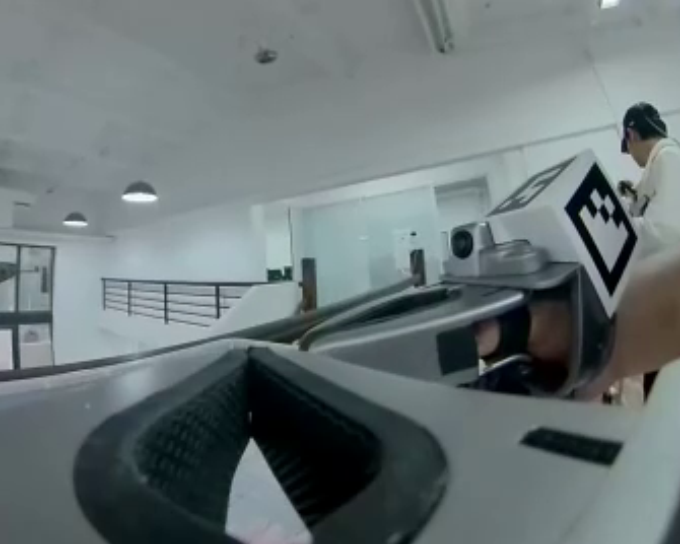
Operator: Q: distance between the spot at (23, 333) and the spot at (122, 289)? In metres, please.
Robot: The direct distance between the spot at (23, 333) and the spot at (122, 289) works out to 2.641 metres.
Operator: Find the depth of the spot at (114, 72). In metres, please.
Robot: The spot at (114, 72) has a depth from the camera of 2.403 metres.
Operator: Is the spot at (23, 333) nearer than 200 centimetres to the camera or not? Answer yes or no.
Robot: no
